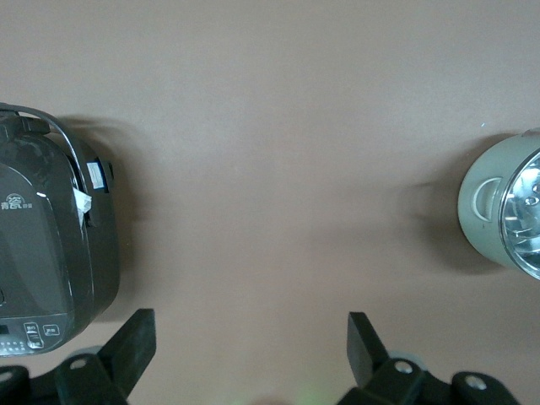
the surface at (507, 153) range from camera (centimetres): 53.2
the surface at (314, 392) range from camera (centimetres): 70.1
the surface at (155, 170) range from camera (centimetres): 63.1
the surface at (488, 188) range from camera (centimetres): 53.0
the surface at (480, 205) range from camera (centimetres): 54.1
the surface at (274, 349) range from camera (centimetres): 68.7
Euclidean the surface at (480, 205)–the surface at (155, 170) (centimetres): 58.4
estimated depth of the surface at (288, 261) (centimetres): 65.6
